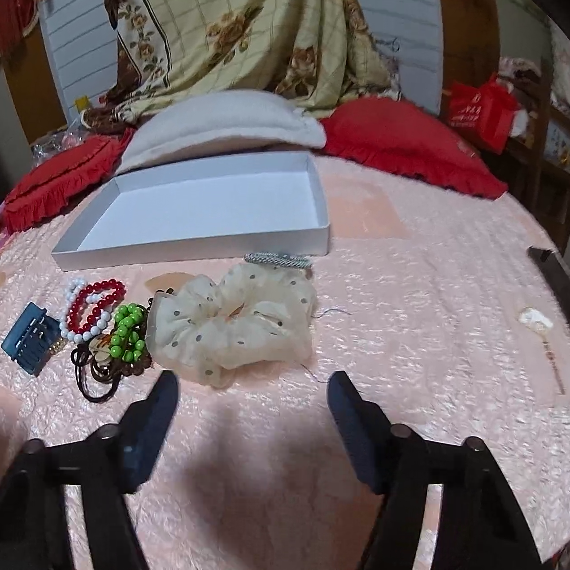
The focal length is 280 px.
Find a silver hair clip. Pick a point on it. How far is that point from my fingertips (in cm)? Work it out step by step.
Where the fingertips would meet: at (250, 381), depth ≈ 12.9 cm
Silver hair clip: at (277, 259), depth ≈ 22.7 cm
Ahead = object depth - fingertip depth = 22.7 - 12.9 = 9.8 cm
Right of the fingertips ≈ 2.4 cm
Down from the fingertips ≈ -7.4 cm
Total distance = √(ahead² + right² + down²) = √(9.8² + 2.4² + (-7.4)²) = 12.5 cm
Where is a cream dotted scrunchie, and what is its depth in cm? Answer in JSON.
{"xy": [235, 321], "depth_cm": 17.8}
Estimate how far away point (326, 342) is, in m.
0.202
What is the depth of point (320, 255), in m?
0.264
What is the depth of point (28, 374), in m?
0.211
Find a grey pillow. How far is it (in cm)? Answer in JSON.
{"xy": [219, 122], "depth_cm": 41.0}
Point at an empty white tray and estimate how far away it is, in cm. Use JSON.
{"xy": [318, 238], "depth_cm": 24.9}
